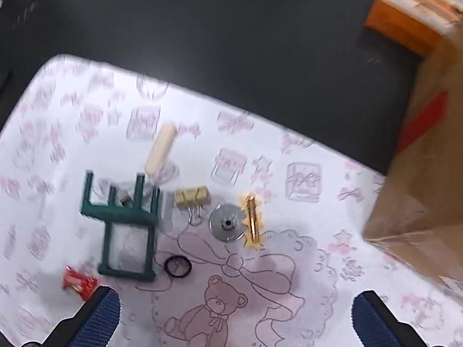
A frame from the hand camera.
breadth of the round metal disc @ (225, 222) (cm): 3
camera-to-round metal disc @ (225, 222) distance (cm): 29
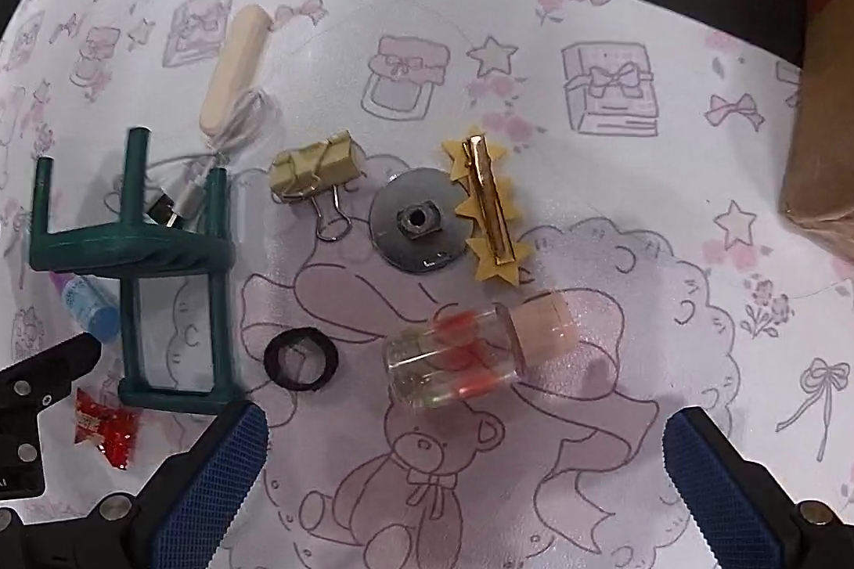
breadth of the pink cap @ (546, 333) (cm): 2
camera-to-pink cap @ (546, 333) distance (cm): 17
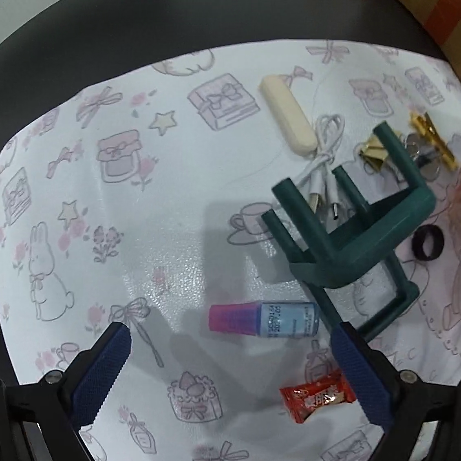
camera-to-purple cap distance (cm): 12
